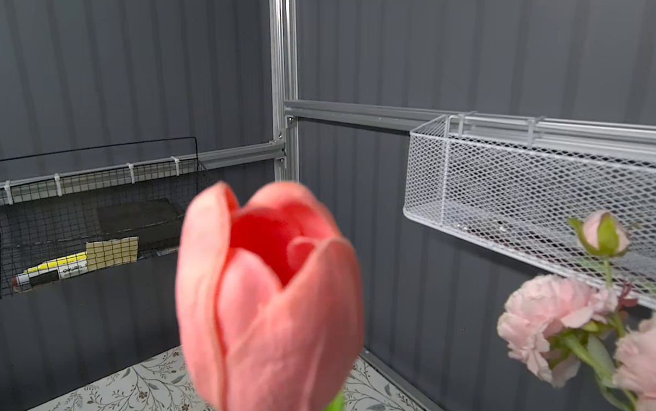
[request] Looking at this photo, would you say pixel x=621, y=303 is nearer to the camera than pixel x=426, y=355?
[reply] Yep
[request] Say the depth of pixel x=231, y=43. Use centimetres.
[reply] 73.5
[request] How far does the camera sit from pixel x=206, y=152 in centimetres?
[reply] 74.9
